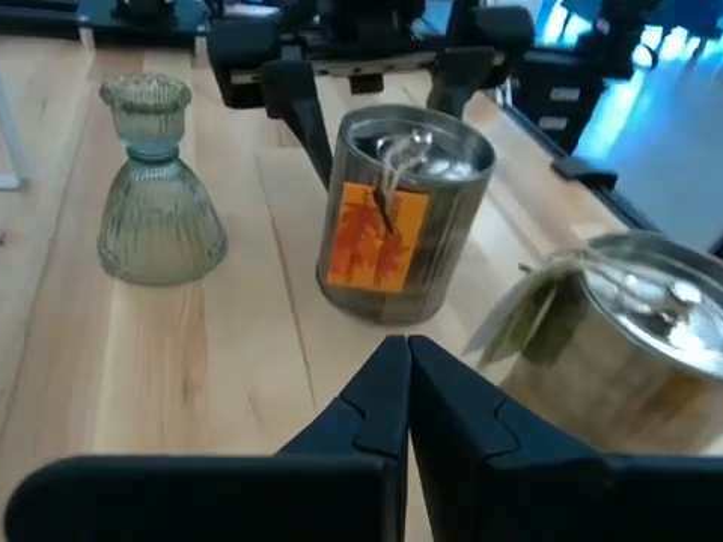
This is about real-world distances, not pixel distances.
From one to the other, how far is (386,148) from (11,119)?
23.7 centimetres

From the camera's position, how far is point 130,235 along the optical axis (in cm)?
26.0

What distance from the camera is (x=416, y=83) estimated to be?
584mm

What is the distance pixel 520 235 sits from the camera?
365mm

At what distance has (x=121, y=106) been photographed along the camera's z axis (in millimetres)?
222

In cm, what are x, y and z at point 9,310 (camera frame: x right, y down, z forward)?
(-17.4, 2.0, 24.0)

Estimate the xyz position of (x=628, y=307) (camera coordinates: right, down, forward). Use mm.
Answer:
(95, 13, 172)

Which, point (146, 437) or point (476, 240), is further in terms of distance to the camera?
point (476, 240)

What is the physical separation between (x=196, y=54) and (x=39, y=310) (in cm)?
39.5

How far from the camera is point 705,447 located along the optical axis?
6.99 inches

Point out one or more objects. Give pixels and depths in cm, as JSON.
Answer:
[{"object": "vanilla cake tin", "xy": [663, 339], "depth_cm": 16.3}, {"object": "greyish-olive bell-shaped holder", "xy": [154, 190], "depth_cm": 25.5}]

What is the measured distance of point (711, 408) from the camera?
0.158 metres

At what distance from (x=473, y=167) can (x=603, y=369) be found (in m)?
0.111

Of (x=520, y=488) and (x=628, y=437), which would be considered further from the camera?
(x=628, y=437)

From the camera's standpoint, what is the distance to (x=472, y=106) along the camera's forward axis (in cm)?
56.1

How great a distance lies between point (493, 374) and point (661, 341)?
10.4 centimetres

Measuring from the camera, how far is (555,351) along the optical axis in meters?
0.192

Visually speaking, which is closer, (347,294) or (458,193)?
(458,193)
